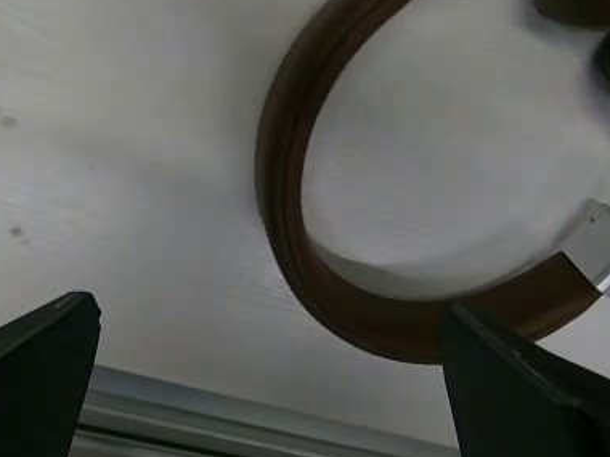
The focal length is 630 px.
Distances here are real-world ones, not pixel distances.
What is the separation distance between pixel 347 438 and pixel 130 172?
15.8 centimetres

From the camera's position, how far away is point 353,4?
18.6 centimetres

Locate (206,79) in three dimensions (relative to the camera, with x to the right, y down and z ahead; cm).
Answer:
(-3.3, -5.0, 21.3)

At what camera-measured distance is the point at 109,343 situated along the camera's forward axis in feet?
0.797

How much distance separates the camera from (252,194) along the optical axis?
232 mm

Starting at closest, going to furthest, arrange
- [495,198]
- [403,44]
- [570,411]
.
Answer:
1. [570,411]
2. [403,44]
3. [495,198]

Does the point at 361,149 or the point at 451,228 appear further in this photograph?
the point at 451,228

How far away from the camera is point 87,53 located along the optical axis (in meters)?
0.201

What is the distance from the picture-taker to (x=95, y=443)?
0.856ft

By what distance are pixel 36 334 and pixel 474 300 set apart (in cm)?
19.1

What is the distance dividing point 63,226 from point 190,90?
0.066 m

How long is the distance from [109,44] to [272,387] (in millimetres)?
151

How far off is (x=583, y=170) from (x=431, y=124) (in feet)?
0.236

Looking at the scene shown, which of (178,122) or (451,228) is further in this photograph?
(451,228)

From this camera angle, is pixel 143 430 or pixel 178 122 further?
pixel 143 430

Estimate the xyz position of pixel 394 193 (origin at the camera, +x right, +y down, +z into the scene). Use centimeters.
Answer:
(3.4, -1.4, 24.4)

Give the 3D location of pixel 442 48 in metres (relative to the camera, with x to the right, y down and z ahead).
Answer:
(0.049, -0.064, 0.227)

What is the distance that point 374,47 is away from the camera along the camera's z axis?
0.725 feet

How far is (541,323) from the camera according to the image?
24.9 cm

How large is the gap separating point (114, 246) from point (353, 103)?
10.1 cm

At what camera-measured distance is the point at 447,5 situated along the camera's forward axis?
221 millimetres

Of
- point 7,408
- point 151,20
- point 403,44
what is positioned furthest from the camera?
point 403,44

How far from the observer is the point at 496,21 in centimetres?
22.7
